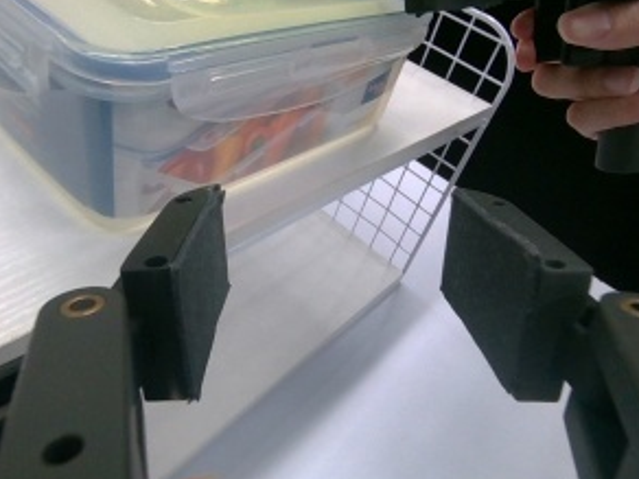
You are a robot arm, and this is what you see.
Q1. I want the one farther from the camera, point <289, 73> or point <379, 38>.
A1. Comparing point <379, 38> and point <289, 73>, the more distant object is point <379, 38>.

Q2. I want the one farther from the camera, point <211, 287> or point <130, 364>.
A2. Comparing point <130, 364> and point <211, 287>, the more distant object is point <211, 287>.

Q3. I want the one farther from the camera, point <338, 359> or point <154, 92>.
A3. Comparing point <154, 92> and point <338, 359>, the more distant object is point <338, 359>.

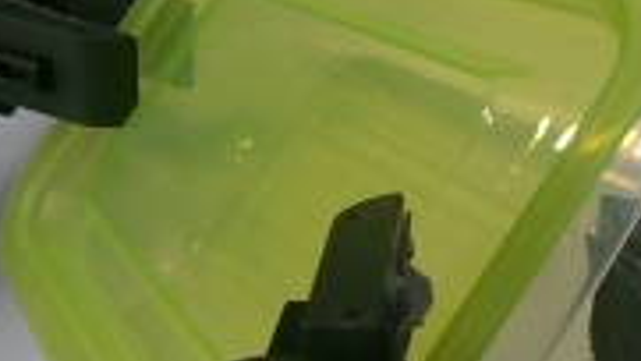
Q4. I want the one farther from the camera, point <76, 26> or point <380, 228>.
A4. Comparing point <380, 228> and point <76, 26>, the more distant object is point <76, 26>.

Q5. I want the one farther from the camera, point <617, 288> or point <5, 320>.
A5. Comparing point <5, 320> and point <617, 288>, the more distant object is point <5, 320>.

Q6. I want the one farther from the camera, point <125, 118> or point <387, 302>.
A6. Comparing point <387, 302> and point <125, 118>, the more distant object is point <125, 118>.

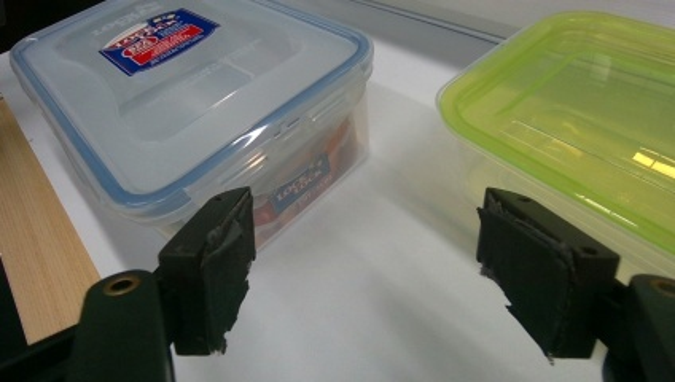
Q7. I want the one farther from the camera, point <430, 317> or point <349, 137>.
A7. Comparing point <349, 137> and point <430, 317>, the more distant object is point <349, 137>.

